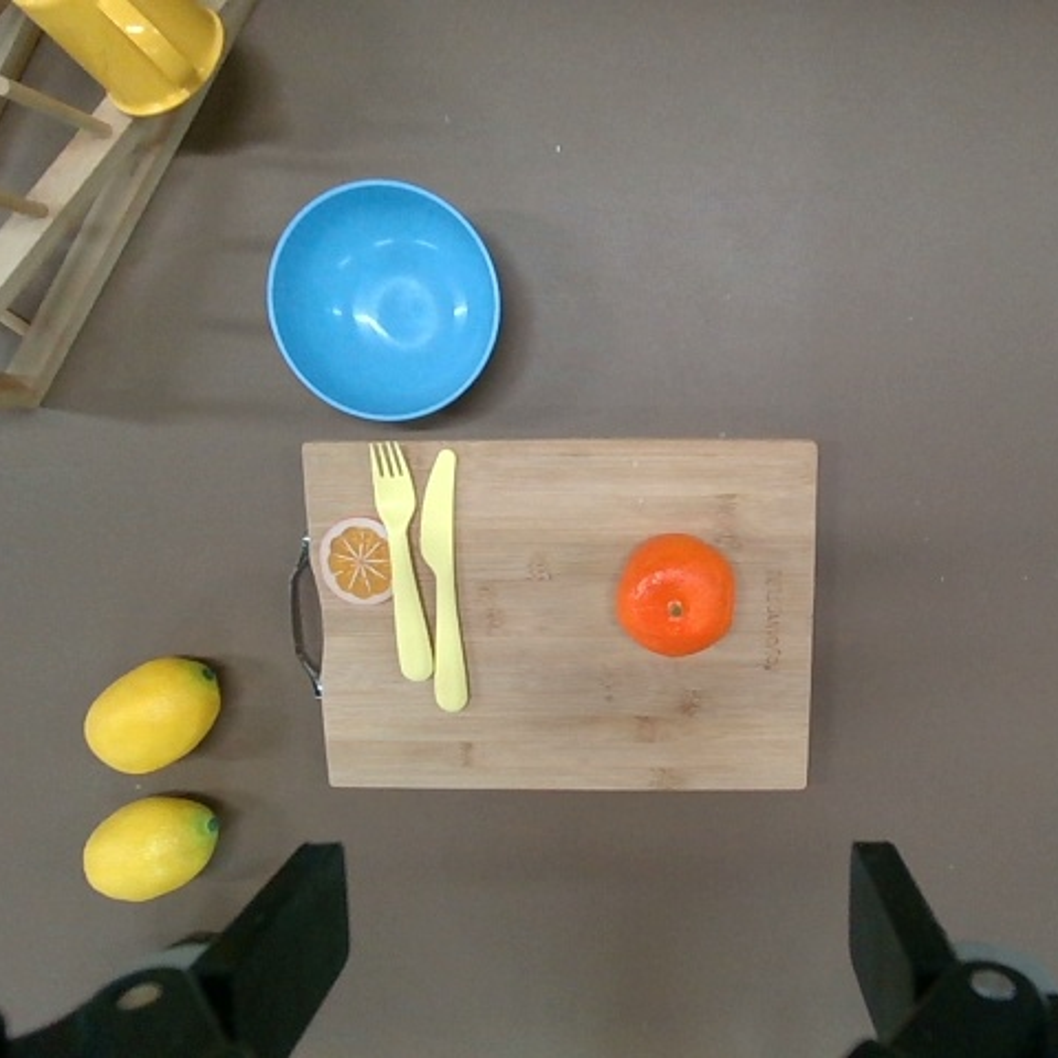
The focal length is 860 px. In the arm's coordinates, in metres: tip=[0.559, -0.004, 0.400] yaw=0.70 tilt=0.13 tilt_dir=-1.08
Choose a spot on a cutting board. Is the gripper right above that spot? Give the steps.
Cutting board: pixel (571, 710)
Spot straight below the gripper: (655, 506)
Offset right in the image ≈ -0.058 m
Offset up in the image ≈ -0.138 m
Image right, in the arm's axes = (cos(yaw), sin(yaw)) = (cos(0.70), sin(0.70)) = (0.765, 0.644)
Image up, in the arm's axes = (-sin(yaw), cos(yaw)) = (-0.644, 0.765)
Move = offset right × image right + offset up × image up = -0.058 × (0.765, 0.644) + (-0.138) × (-0.644, 0.765) = (0.045, -0.143) m
Goal = tip + move = (0.559, -0.004) + (0.045, -0.143) = (0.604, -0.147) m
Length of the move = √(0.045² + (-0.143)²) = 0.150 m
Lined up (within 0.02 m)? 0.150 ≥ 0.02, so no
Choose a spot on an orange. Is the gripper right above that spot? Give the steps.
Orange: pixel (679, 583)
Spot straight below the gripper: (655, 506)
Offset right in the image ≈ 0.016 m
Offset up in the image ≈ -0.034 m
Image right, in the arm's axes = (cos(yaw), sin(yaw)) = (cos(0.70), sin(0.70)) = (0.765, 0.644)
Image up, in the arm's axes = (-sin(yaw), cos(yaw)) = (-0.644, 0.765)
Move = offset right × image right + offset up × image up = 0.016 × (0.765, 0.644) + (-0.034) × (-0.644, 0.765) = (0.034, -0.016) m
Goal = tip + move = (0.559, -0.004) + (0.034, -0.016) = (0.593, -0.020) m
Length of the move = √(0.034² + (-0.016)²) = 0.038 m
Lined up (within 0.02 m)? 0.038 ≥ 0.02, so no
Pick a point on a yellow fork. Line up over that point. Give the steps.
Yellow fork: pixel (395, 497)
Spot straight below the gripper: (655, 506)
Offset right in the image ≈ -0.166 m
Offset up in the image ≈ 0.010 m
Image right, in the arm's axes = (cos(yaw), sin(yaw)) = (cos(0.70), sin(0.70)) = (0.765, 0.644)
Image up, in the arm's axes = (-sin(yaw), cos(yaw)) = (-0.644, 0.765)
Move = offset right × image right + offset up × image up = -0.166 × (0.765, 0.644) + 0.010 × (-0.644, 0.765) = (-0.133, -0.099) m
Goal = tip + move = (0.559, -0.004) + (-0.133, -0.099) = (0.426, -0.103) m
Length of the move = √((-0.133)² + (-0.099)²) = 0.166 m
Lined up already (within 0.02 m)? 0.166 ≥ 0.02, so no
